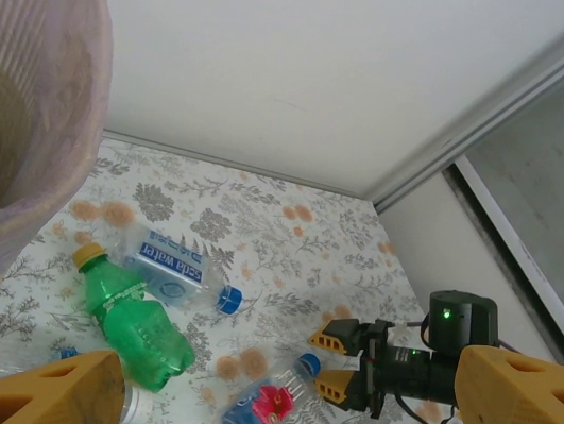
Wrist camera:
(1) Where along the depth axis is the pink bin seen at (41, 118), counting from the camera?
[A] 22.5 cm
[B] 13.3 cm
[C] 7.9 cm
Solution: [A]
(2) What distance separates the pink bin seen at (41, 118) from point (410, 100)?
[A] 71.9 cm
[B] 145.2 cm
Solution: [A]
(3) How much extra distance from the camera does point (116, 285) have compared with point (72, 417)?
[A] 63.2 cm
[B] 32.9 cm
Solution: [B]
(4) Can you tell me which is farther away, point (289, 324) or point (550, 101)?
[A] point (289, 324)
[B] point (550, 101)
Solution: [B]
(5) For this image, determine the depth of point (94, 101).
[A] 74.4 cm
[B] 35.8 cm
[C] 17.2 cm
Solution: [C]
